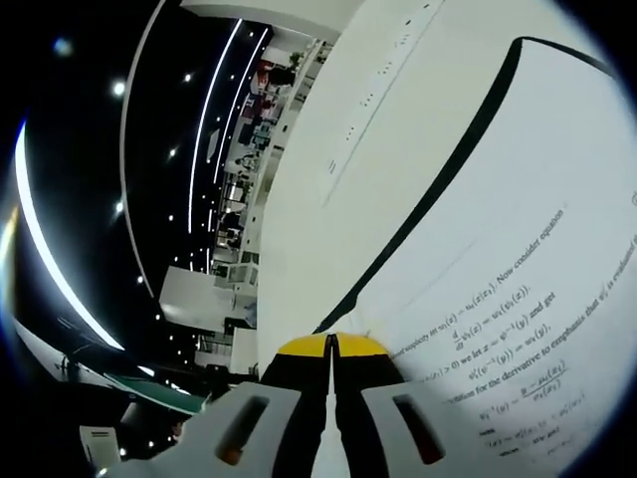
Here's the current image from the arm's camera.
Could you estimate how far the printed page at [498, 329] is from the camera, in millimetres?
45 millimetres

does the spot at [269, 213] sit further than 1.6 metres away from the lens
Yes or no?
no

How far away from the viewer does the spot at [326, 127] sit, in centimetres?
29.0 centimetres

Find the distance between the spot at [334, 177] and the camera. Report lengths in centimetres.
21.6 centimetres

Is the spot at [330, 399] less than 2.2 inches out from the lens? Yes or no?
no

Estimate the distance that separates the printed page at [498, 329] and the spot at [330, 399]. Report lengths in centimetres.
13.0 centimetres

